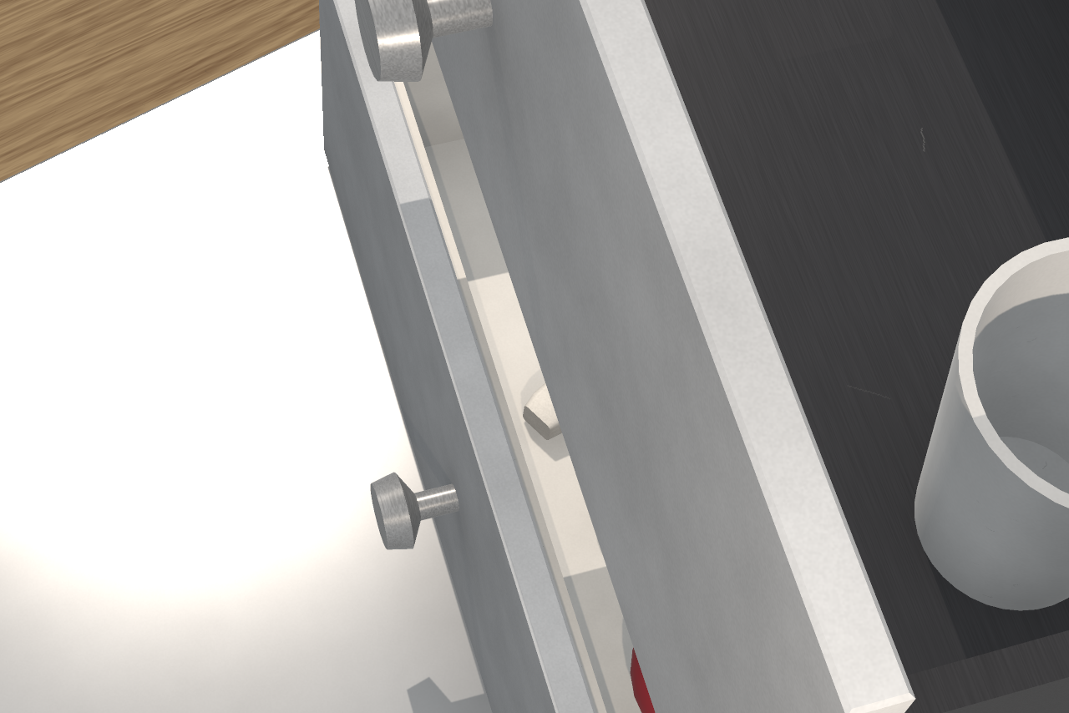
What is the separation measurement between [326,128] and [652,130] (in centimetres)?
48.7

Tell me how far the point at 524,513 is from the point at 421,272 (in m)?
0.093

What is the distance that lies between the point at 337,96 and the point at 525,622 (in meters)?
0.244

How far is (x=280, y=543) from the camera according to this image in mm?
806

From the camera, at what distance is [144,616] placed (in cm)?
78.9

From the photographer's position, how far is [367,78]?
73.1 cm

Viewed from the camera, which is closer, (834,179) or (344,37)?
(834,179)

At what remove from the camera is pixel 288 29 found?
1.947m

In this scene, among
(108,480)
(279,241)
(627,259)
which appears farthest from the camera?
(279,241)

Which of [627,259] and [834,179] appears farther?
[834,179]

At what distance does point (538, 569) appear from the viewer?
654 mm

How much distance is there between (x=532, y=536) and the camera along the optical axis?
65.9 cm

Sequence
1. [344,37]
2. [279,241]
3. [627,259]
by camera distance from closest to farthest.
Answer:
[627,259]
[344,37]
[279,241]

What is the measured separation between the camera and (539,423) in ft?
2.679

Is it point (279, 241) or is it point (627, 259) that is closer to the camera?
point (627, 259)

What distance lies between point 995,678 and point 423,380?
40.5cm

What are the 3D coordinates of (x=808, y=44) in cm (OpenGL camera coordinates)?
(7.4, 8.4, -55.7)

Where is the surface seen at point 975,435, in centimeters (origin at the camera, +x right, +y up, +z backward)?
(9.0, -1.6, -42.4)

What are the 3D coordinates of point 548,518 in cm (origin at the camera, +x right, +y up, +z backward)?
(0.5, -6.3, -81.0)

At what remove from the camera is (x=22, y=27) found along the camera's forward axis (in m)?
1.926

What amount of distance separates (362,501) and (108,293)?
0.139 m

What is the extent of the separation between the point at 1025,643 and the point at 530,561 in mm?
301

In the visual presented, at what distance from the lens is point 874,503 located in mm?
499
